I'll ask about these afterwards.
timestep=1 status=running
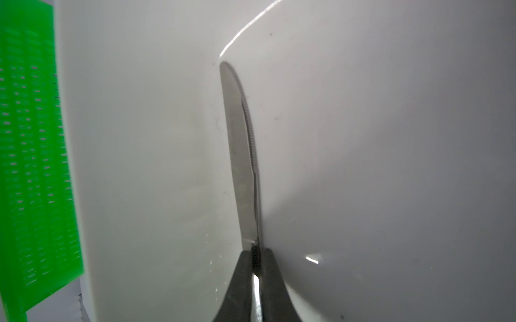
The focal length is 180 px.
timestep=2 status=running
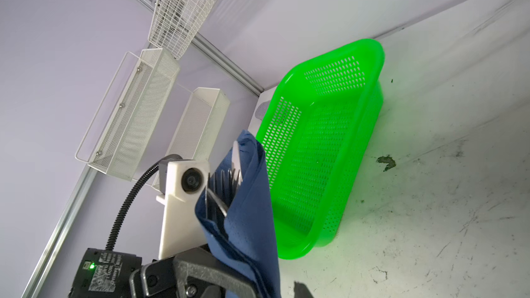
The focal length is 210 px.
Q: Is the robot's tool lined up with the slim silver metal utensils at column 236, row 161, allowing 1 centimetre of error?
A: No
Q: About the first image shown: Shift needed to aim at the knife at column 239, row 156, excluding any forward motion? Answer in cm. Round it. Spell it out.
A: Left one centimetre / up four centimetres
